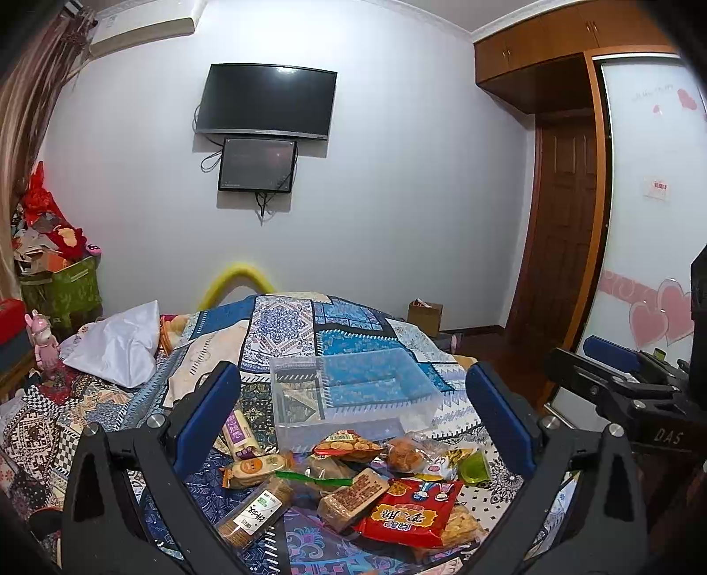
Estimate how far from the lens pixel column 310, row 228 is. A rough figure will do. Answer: About 1.49 m.
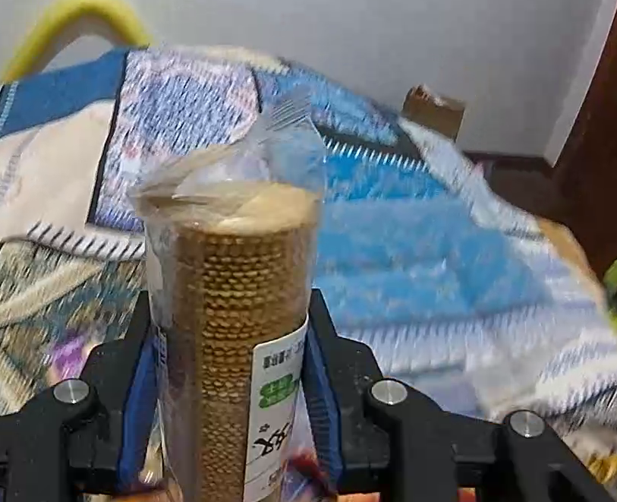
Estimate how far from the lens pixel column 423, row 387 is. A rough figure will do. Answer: About 0.33 m.
